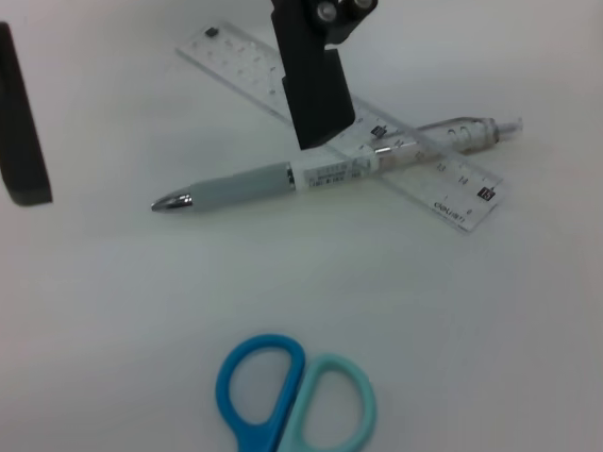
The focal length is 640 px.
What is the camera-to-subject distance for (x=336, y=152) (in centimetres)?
25.1

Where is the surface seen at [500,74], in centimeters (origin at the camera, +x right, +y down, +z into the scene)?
(8.4, -6.4, 27.3)

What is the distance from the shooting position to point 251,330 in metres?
0.224

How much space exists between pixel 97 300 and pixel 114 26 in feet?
0.456

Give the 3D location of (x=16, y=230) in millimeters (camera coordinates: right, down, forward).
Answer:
(-110, 2, 252)

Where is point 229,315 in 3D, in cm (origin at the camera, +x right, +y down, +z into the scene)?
(-2.6, 3.2, 22.8)

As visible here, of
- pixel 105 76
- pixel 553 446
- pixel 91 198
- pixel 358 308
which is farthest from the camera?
pixel 105 76

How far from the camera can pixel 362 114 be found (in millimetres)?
266

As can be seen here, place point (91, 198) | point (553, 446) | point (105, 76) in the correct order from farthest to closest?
point (105, 76), point (91, 198), point (553, 446)

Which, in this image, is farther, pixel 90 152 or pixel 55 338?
pixel 90 152

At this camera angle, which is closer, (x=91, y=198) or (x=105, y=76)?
(x=91, y=198)

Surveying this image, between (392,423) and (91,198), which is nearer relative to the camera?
(392,423)

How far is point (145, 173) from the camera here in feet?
0.856

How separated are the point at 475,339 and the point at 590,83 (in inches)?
4.93

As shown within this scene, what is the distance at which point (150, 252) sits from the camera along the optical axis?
0.797ft

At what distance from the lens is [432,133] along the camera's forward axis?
0.252 metres

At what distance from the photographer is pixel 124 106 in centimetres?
27.9

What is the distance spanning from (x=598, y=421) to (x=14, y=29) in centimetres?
29.4

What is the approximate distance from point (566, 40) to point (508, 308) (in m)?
0.130

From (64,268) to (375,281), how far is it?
116 mm

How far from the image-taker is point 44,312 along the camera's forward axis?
0.234 metres

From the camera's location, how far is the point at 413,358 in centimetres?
21.5

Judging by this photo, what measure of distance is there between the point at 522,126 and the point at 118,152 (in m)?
0.164
